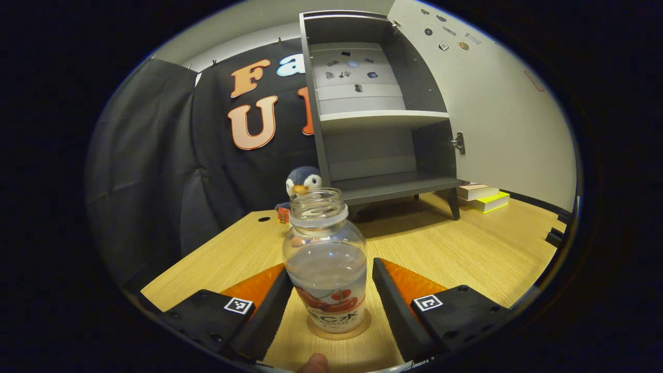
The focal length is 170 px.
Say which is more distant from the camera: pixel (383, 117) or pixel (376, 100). Ranking pixel (383, 117) and pixel (376, 100) by depth, the farther comes out as pixel (376, 100).
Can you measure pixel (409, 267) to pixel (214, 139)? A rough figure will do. The vector from pixel (409, 267) to pixel (214, 139) has a length of 1204 mm.
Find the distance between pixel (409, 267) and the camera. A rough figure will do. The camera is separated from pixel (409, 267) by 262 mm.
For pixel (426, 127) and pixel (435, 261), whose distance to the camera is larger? Of pixel (426, 127) and pixel (435, 261), the one farther from the camera is pixel (426, 127).
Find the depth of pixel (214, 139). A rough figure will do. The estimated depth of pixel (214, 139) from the camera is 840 mm.
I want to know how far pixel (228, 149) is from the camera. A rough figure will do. Pixel (228, 149) sits 864 mm from the camera.
